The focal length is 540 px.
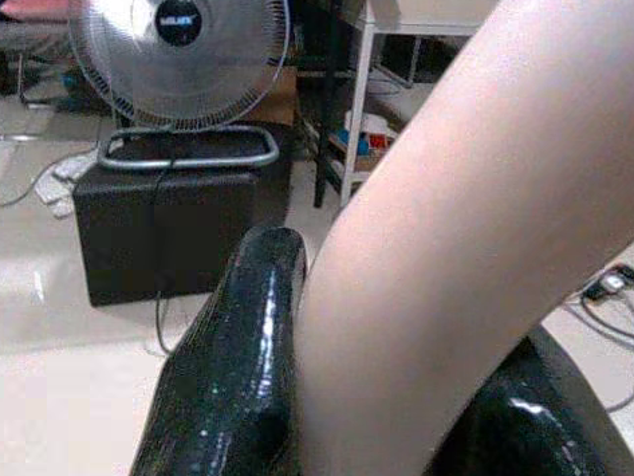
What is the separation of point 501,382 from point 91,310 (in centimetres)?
117.2

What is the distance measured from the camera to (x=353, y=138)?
4.679ft

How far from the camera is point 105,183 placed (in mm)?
1031

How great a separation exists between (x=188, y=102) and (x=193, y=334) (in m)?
1.064

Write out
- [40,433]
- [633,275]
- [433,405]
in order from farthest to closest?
1. [633,275]
2. [40,433]
3. [433,405]

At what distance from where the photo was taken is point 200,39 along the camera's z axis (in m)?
1.020

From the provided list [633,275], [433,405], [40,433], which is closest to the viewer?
[433,405]

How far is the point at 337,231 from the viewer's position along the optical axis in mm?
67

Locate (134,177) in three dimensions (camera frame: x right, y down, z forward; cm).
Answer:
(-35.7, -11.8, 105.2)

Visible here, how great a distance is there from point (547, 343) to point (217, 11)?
106.9cm

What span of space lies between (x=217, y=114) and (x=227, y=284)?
106.7 centimetres

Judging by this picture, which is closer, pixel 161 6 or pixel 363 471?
pixel 363 471

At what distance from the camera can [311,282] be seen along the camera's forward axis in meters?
0.068

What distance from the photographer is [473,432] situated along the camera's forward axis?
0.063 m

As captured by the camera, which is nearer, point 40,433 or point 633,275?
point 40,433

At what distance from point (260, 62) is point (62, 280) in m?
0.641

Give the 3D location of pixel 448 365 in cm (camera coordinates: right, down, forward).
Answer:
(1.4, 1.4, 6.0)

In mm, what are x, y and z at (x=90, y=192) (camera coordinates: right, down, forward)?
(-426, -86, 1009)

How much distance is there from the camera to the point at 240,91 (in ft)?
3.516

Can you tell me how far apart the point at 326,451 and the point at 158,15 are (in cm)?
106.9

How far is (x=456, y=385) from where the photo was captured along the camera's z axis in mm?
62

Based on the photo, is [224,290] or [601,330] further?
[601,330]

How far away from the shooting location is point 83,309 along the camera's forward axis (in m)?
1.123
